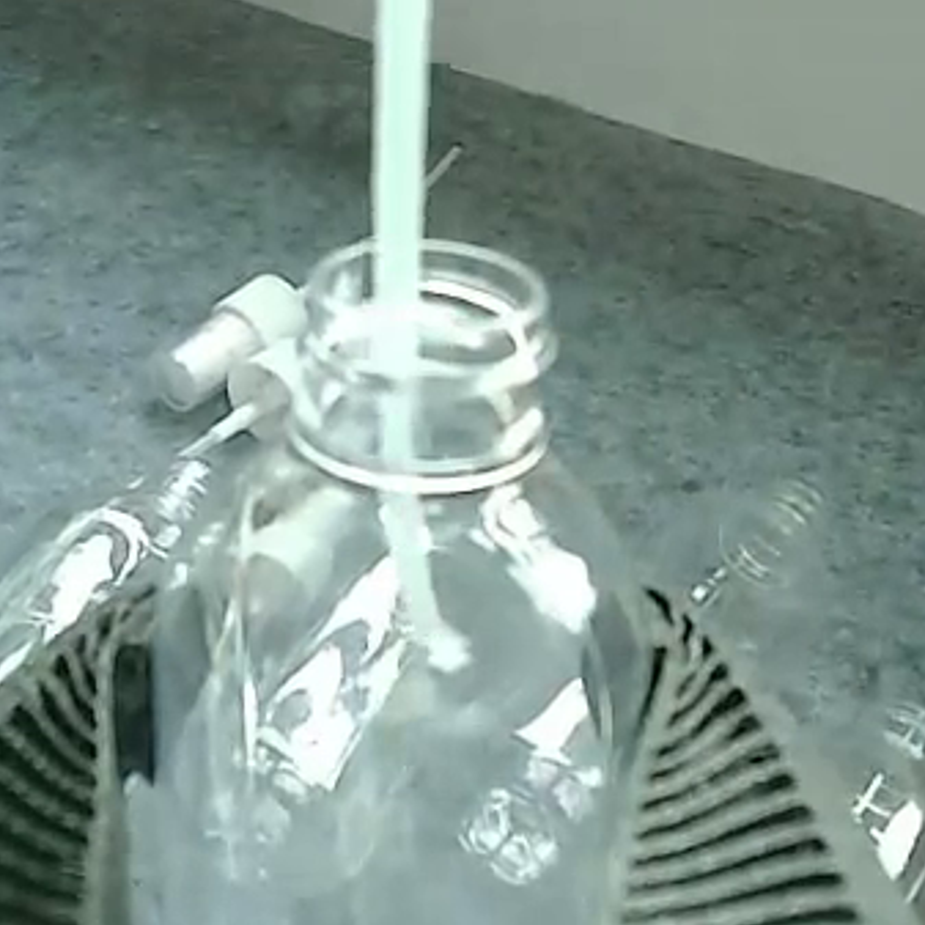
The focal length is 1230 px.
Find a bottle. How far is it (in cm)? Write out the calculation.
Position in the image: (322, 879)
Edges: (157, 635), (643, 635)
Span in pixels = 643 - 157 = 486 px
Physical span ~ 4.3 cm
Distance = focal length * physical span / span in pixels = 1230 * 4.3 / 486 = 10.9 cm
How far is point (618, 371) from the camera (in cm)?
34.9
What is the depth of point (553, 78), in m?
0.48
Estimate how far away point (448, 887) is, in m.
0.11
